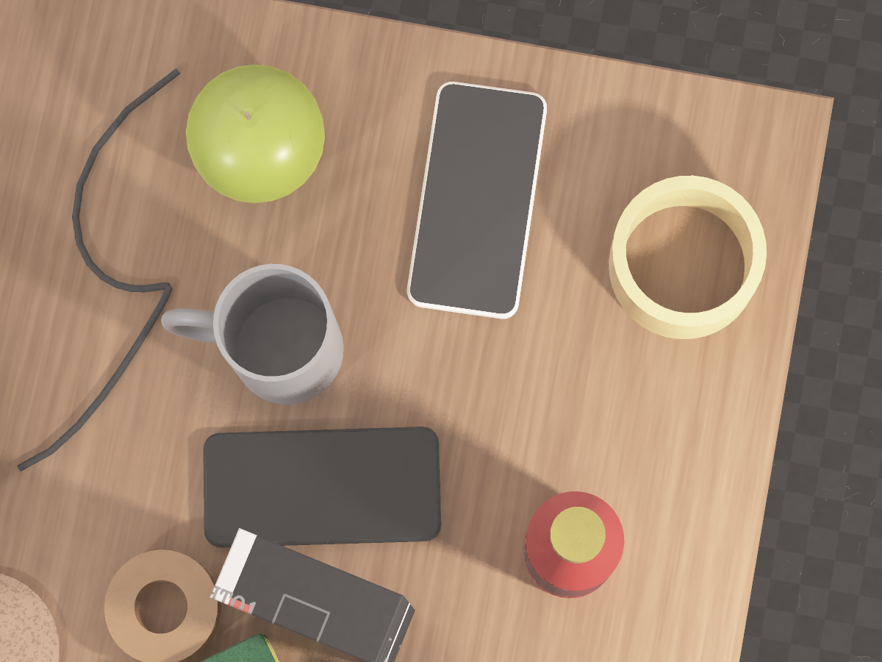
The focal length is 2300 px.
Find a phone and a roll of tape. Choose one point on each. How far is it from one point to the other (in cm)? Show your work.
Phone: at (477, 200), depth ≈ 142.4 cm
Roll of tape: at (131, 593), depth ≈ 137.9 cm
Gap across the image ≈ 31.6 cm
Depth gap = 142.4 - 137.9 = 4.5 cm
Straight-line distance = √(gap across the image² + depth gap²) = √(31.6² + 4.5²) = 31.9 cm
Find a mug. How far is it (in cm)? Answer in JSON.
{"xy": [270, 332], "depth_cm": 141.8}
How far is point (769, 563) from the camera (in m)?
2.170
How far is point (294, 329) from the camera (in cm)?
141.8
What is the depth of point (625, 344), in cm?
141.6
